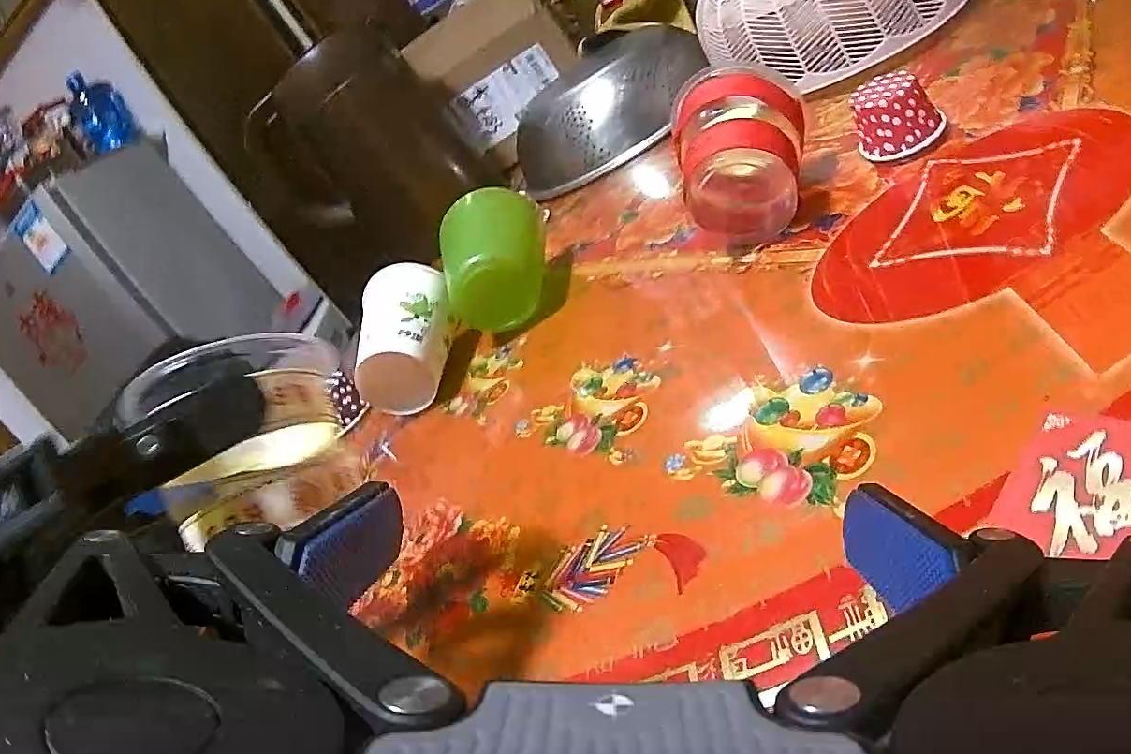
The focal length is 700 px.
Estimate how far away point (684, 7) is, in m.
0.721
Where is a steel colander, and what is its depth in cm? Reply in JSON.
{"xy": [598, 114], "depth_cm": 57.3}
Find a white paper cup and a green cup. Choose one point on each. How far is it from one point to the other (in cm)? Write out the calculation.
White paper cup: at (406, 334), depth ≈ 39.4 cm
Green cup: at (494, 229), depth ≈ 41.4 cm
Gap in the image plane ≈ 8.0 cm
Depth gap = 41.4 − 39.4 = 2.0 cm
Distance = √(gap in the image plane² + depth gap²) = √(8.0² + 2.0²) = 8.2 cm
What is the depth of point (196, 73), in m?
1.106
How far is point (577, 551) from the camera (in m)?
0.246
